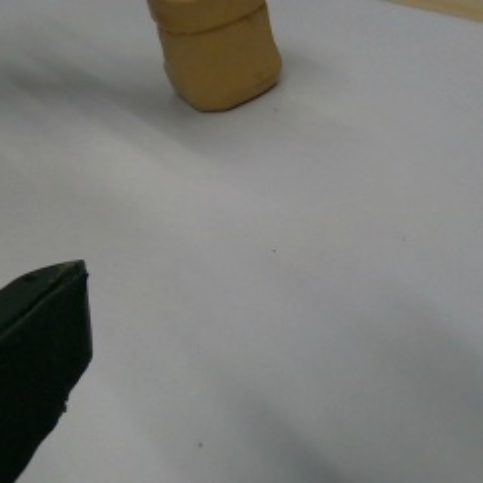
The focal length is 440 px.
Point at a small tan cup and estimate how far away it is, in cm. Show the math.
Pixel: (222, 55)
Edge pixels: (165, 61), (270, 34)
Size in the image = √((270 − 165)² + (61 − 34)²) = 108 px
True size ≈ 7.4 cm
Depth = focal length × true size / size in the image = 440 × 7.4 / 108 = 30.1 cm
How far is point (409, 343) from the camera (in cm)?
18.1
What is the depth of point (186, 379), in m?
0.18
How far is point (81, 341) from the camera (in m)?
0.08
